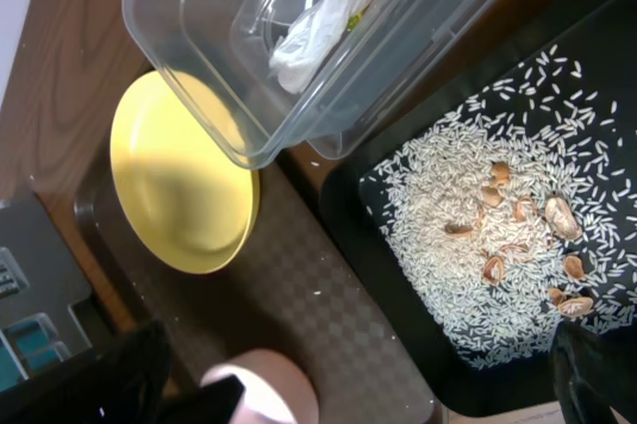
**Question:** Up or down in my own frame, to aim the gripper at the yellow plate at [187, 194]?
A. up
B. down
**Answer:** B

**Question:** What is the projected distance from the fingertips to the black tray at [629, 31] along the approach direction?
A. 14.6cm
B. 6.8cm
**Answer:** A

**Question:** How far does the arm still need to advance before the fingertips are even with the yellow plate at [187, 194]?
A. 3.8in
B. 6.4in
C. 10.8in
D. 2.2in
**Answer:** C

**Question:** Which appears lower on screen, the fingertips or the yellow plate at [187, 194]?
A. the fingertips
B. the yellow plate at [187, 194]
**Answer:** A

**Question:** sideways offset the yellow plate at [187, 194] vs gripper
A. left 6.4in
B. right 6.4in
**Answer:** A

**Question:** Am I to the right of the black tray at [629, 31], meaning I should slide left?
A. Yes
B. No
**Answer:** B

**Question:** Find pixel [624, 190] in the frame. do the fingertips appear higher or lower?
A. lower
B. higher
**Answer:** A

